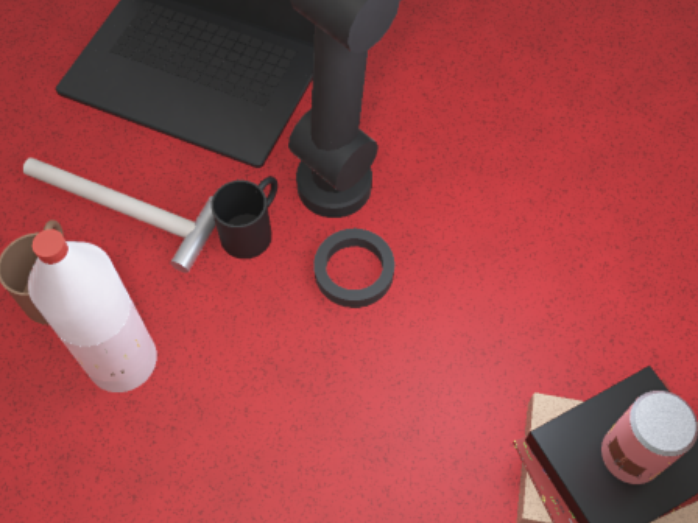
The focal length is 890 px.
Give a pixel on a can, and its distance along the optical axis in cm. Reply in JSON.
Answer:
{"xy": [650, 436], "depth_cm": 86.1}

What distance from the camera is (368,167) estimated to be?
1.172 metres

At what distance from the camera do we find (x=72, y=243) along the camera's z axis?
89.2 cm

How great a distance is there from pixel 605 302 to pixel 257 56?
24.51 inches

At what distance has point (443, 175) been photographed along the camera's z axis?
1.253 meters

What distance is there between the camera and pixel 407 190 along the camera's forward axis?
4.072 ft

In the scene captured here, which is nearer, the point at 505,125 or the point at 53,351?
the point at 53,351

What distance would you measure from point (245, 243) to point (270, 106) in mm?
248

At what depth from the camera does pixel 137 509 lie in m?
1.043

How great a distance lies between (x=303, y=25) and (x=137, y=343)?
556 mm

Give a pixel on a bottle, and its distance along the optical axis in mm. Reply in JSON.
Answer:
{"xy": [91, 312], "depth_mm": 908}

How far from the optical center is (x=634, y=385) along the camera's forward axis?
101.3 cm

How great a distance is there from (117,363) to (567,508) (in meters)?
0.535

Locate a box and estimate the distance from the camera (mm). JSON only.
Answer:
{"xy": [592, 481], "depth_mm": 963}

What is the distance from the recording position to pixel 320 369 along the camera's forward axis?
3.677ft

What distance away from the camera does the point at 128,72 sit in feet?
4.343

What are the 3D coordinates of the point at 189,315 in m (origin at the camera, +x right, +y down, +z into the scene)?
(-0.208, 0.070, 1.155)

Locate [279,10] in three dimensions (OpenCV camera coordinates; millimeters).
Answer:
(-104, -375, 1310)
